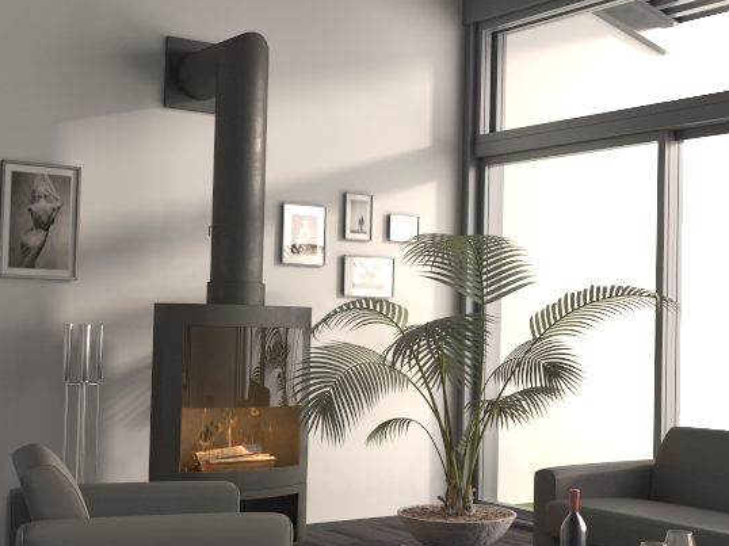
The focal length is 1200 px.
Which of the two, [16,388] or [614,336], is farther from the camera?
[614,336]

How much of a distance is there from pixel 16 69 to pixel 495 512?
330 cm

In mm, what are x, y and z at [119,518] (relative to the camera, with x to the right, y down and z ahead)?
(-751, 756, 3758)

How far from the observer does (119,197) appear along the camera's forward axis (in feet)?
20.9

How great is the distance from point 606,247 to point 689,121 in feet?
7.60

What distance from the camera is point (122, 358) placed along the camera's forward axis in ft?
20.8

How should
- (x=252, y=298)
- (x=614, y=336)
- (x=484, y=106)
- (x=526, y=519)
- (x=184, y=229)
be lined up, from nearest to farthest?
1. (x=252, y=298)
2. (x=184, y=229)
3. (x=526, y=519)
4. (x=484, y=106)
5. (x=614, y=336)

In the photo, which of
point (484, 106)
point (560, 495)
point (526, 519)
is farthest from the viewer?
point (484, 106)

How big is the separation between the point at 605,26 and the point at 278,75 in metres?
2.68

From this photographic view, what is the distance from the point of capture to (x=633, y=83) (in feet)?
27.8

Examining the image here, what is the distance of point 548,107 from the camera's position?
802 cm

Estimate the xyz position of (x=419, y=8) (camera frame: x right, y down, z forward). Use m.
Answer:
(0.34, -1.64, 7.45)

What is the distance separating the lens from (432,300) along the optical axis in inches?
294

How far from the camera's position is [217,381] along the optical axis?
586 cm

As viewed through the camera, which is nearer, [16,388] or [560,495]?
[560,495]

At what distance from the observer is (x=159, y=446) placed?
584 centimetres

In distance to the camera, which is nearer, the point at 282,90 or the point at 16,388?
the point at 16,388

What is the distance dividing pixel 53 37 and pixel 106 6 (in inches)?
13.4

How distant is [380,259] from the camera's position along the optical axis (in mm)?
7237

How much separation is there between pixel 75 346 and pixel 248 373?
3.13 ft

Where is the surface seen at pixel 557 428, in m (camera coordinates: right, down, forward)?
(1.30, 1.05, 8.02)

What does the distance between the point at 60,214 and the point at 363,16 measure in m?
2.23

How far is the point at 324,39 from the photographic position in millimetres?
7072
